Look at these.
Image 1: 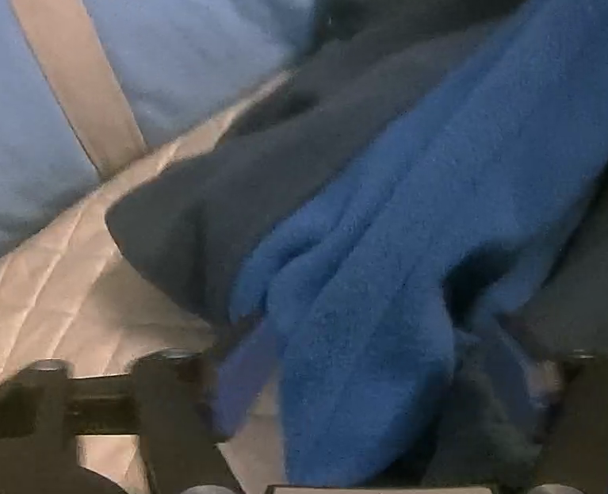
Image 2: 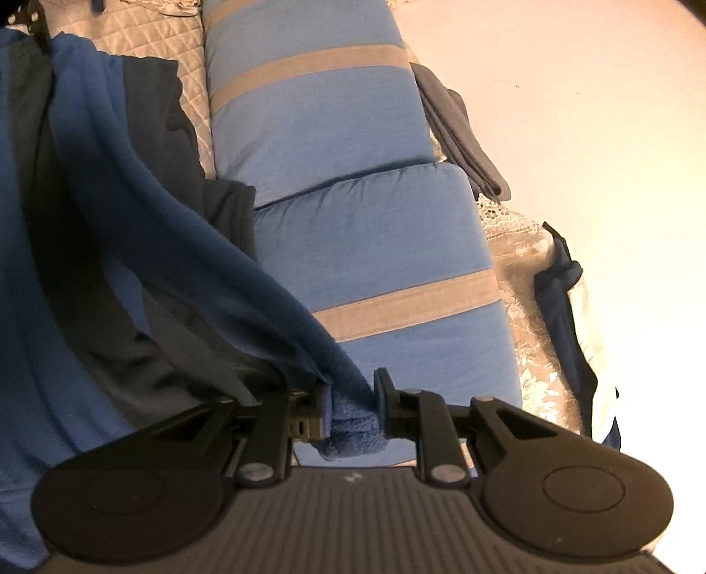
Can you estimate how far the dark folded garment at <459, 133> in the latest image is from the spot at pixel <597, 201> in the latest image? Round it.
38cm
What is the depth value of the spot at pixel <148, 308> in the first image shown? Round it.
32cm
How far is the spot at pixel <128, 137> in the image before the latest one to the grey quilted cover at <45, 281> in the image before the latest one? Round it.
11cm
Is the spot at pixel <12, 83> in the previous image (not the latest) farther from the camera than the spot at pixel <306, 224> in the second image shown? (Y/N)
N
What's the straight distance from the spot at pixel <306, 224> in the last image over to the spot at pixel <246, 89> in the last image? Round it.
22cm
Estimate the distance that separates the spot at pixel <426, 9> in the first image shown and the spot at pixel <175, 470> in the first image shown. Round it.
32cm
